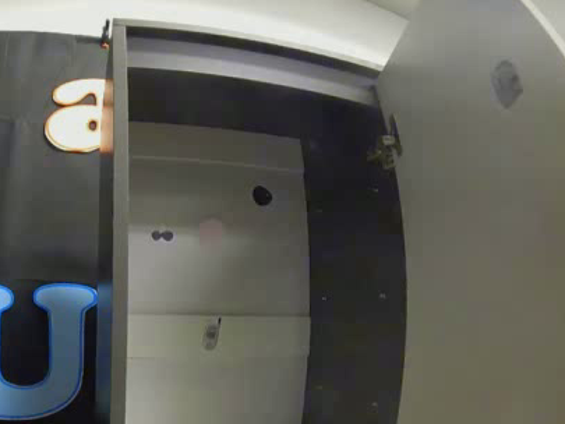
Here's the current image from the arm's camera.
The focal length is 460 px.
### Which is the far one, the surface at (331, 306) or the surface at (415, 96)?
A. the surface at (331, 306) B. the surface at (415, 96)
A.

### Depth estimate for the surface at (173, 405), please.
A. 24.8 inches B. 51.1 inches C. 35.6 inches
A.

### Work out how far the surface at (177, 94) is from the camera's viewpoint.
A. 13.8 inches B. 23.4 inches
B.

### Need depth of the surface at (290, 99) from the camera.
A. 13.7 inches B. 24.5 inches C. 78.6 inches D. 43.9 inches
B.

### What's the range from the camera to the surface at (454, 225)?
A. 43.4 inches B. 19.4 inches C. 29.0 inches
B.

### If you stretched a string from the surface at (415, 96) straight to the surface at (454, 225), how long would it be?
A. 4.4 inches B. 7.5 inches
B.

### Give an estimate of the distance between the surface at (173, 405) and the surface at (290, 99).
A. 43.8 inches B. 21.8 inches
B.

